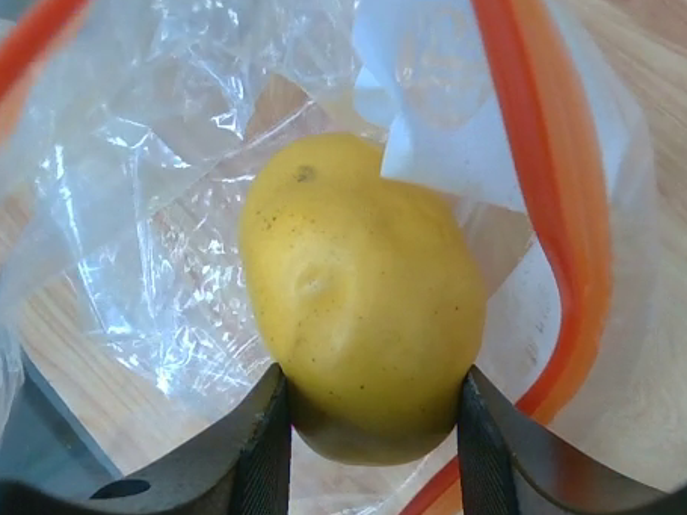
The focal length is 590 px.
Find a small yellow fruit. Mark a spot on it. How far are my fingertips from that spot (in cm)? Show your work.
Where the fingertips would meet: at (380, 381), depth ≈ 14.9 cm
Small yellow fruit: at (361, 296), depth ≈ 12.0 cm
Forward = object depth - fingertip depth = 12.0 - 14.9 = -2.9 cm
Right of the fingertips ≈ -0.4 cm
Down from the fingertips ≈ -2.1 cm
Straight-line distance = sqrt(forward^2 + right^2 + down^2) = sqrt((-2.9)^2 + (-0.4)^2 + (-2.1)^2) = 3.6 cm
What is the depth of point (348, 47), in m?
0.21
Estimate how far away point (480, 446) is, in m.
0.10
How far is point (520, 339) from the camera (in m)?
0.20
